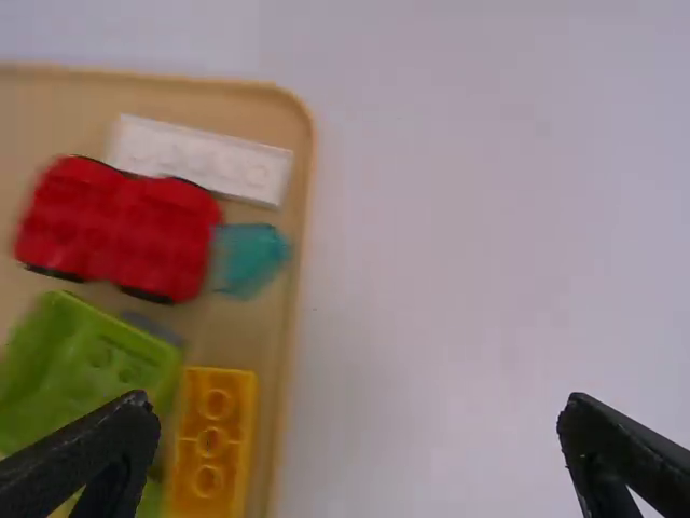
Q: Is the white brick @ (x=201, y=159) neither right of the centre nor in the exact middle of the photo?
A: yes
Q: Trimming the image from the bottom edge upward, which of the white brick @ (x=201, y=159) or the yellow brick @ (x=212, y=442) stays visible longer?
A: the white brick
Q: If this picture were rotated 90 degrees counterclockwise, which of the yellow brick @ (x=212, y=442) or the white brick @ (x=201, y=159) would be further left?
A: the white brick
